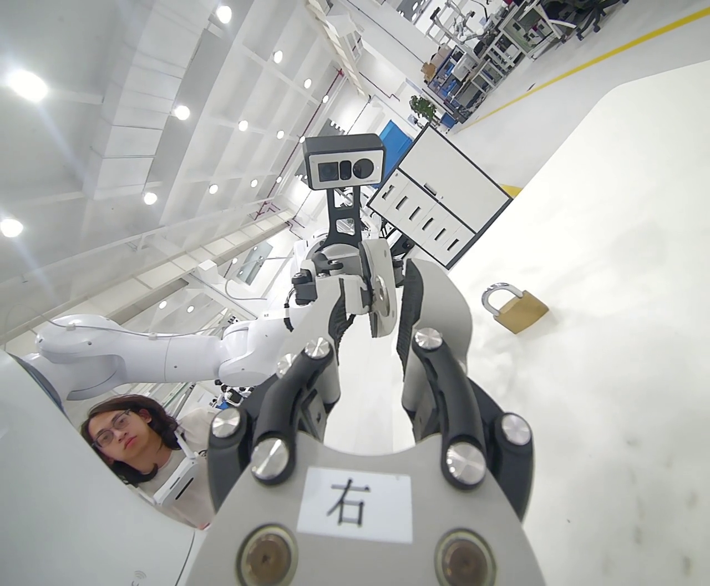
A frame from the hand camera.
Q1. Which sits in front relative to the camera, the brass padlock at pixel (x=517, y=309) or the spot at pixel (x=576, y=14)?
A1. The brass padlock at pixel (x=517, y=309).

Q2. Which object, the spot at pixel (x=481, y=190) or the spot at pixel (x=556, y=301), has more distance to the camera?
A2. The spot at pixel (x=481, y=190).

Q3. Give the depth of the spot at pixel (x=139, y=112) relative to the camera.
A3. 272cm.

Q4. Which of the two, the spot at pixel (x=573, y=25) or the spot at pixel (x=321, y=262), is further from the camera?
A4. The spot at pixel (x=573, y=25).

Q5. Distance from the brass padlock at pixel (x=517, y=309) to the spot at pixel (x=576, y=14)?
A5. 437cm.

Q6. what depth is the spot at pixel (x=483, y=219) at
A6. 202cm.

